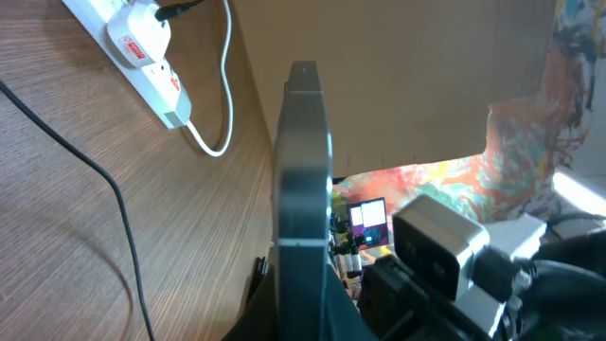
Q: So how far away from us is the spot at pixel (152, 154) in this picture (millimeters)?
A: 362 mm.
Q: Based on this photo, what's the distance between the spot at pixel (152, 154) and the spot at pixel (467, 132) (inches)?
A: 34.0 in.
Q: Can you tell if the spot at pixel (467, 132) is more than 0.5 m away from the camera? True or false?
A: True.
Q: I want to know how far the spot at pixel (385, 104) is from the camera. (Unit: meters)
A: 0.864 m.
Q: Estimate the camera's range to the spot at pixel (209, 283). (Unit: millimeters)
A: 451 mm.
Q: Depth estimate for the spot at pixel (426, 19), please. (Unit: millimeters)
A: 757 mm.
